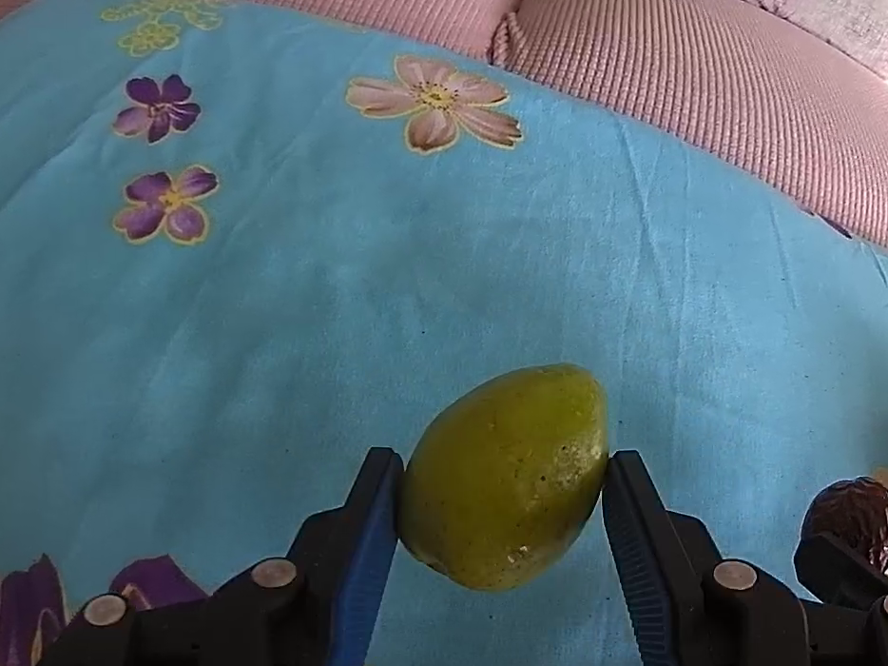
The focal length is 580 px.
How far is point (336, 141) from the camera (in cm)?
24.0
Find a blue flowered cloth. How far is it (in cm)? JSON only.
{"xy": [119, 302], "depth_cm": 16.7}
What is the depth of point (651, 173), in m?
0.293
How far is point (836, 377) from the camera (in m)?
0.249
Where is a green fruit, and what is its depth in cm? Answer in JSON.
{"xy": [505, 473], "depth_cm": 10.0}
